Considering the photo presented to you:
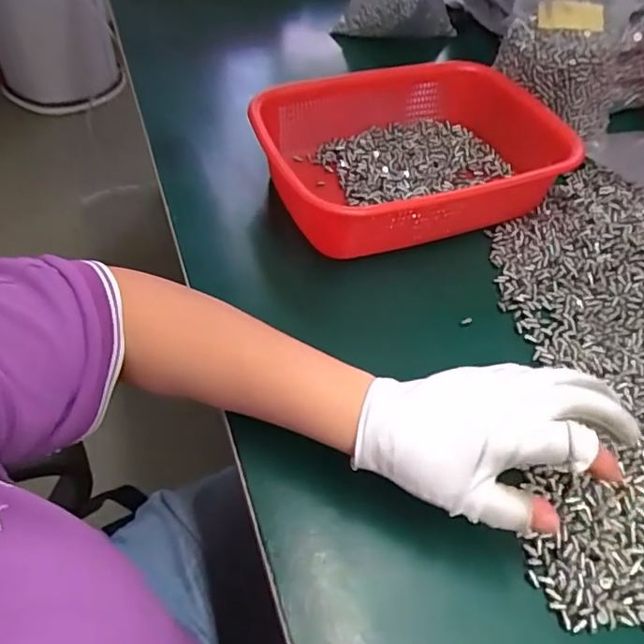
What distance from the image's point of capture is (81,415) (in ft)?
1.130

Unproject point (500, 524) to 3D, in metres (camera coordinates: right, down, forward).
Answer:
(0.098, 0.111, 0.310)

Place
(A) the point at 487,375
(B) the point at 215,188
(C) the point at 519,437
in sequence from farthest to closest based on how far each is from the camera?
(B) the point at 215,188 > (A) the point at 487,375 > (C) the point at 519,437

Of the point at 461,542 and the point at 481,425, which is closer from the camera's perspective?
the point at 481,425

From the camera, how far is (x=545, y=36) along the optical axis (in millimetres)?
586

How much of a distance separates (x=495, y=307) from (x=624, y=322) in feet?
0.335

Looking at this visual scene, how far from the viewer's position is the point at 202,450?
91.9 cm

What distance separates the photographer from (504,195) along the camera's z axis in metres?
0.487

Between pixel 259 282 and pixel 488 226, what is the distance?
0.747 feet

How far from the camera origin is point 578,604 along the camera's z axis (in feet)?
1.071

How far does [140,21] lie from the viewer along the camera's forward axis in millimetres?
927

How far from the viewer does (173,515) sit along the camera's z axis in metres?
0.543

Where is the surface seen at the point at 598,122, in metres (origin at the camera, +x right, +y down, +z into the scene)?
(0.300, -0.217, 0.614)

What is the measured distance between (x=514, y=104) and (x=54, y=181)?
5.016 ft

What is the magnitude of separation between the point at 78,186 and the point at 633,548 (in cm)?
170.7

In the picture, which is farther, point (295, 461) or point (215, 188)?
point (215, 188)

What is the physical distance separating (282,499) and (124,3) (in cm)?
86.1

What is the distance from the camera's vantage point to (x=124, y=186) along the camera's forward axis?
1.598 m

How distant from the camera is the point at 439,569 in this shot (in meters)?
0.370

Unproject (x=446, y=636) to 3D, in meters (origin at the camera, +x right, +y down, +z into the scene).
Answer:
(0.079, 0.198, 0.357)

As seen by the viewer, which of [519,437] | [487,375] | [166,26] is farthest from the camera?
[166,26]

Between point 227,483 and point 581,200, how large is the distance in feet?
1.471

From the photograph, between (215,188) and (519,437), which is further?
(215,188)
